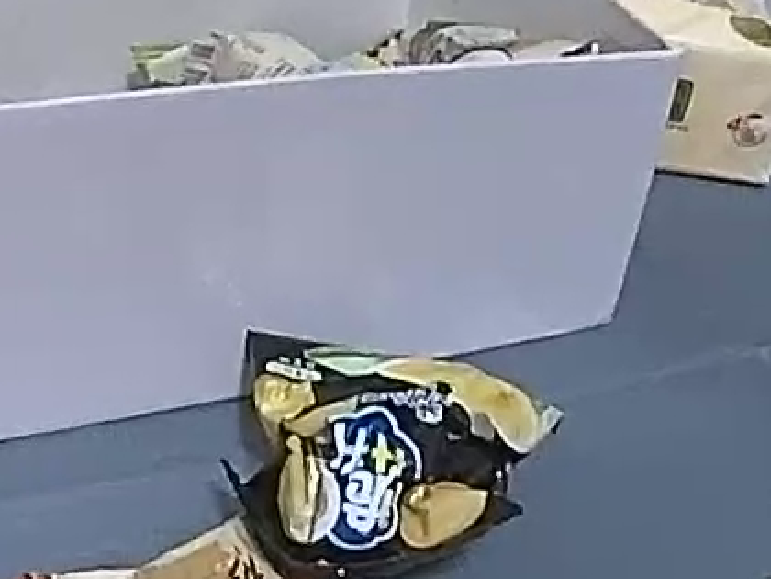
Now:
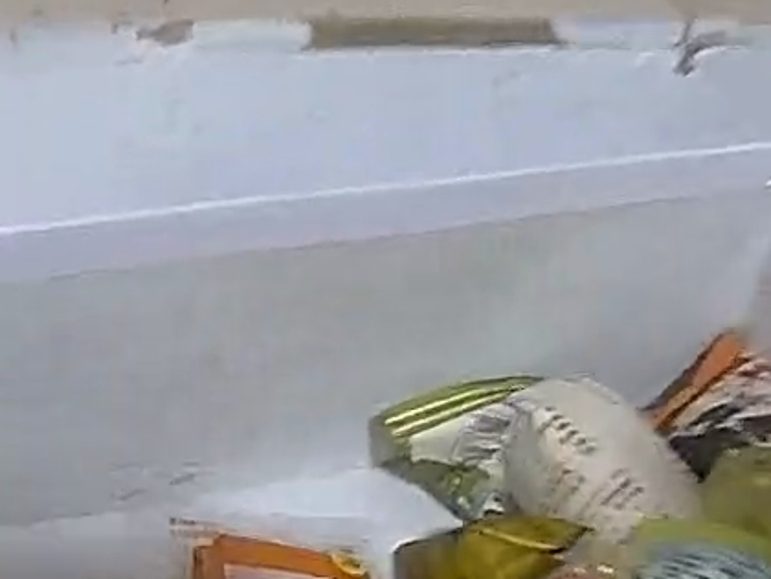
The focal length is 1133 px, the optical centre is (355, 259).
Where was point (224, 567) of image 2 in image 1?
hidden
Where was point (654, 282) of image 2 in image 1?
out of view
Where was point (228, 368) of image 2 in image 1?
[28, 13]
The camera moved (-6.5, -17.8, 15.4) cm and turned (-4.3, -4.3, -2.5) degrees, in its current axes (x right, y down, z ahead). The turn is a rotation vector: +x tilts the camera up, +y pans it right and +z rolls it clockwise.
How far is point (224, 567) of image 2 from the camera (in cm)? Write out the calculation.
Same point in image 1: hidden, so can't triangulate
Depth ≈ 30.4 cm
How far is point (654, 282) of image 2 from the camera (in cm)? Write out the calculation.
Same point in image 1: out of view, so can't triangulate
Depth ≈ 35.1 cm
